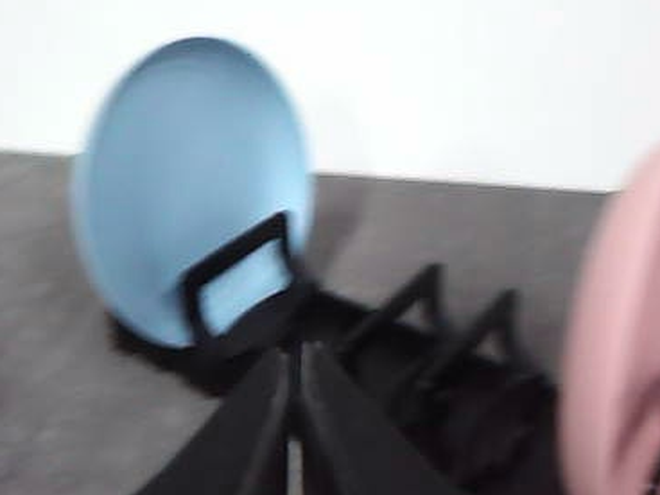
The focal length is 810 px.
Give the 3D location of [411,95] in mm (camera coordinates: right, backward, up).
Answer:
(75, -738, 139)

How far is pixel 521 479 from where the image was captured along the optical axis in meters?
0.45

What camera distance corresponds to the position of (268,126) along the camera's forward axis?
1.881 feet

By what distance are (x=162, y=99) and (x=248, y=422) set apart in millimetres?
439

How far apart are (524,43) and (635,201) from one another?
16.38 inches

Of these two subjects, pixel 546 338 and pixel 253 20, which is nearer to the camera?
pixel 546 338

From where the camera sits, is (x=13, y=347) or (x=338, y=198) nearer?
(x=13, y=347)

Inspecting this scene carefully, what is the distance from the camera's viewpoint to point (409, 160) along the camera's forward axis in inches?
30.34

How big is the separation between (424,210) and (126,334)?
29.4cm

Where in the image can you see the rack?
[456,382]

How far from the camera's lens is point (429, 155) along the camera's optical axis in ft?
2.51

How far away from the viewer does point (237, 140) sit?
56.6 cm

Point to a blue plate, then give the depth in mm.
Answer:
(187, 174), 541 mm

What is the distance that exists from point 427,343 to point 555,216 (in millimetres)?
246

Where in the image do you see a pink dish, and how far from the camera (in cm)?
(655,327), 42.9 cm

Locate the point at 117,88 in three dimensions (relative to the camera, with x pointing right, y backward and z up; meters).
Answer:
(-0.125, -0.467, 0.093)

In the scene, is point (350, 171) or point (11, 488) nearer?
point (11, 488)

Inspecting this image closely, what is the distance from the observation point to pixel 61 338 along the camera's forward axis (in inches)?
22.36

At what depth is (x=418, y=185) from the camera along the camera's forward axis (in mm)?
763

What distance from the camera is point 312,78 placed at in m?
0.75
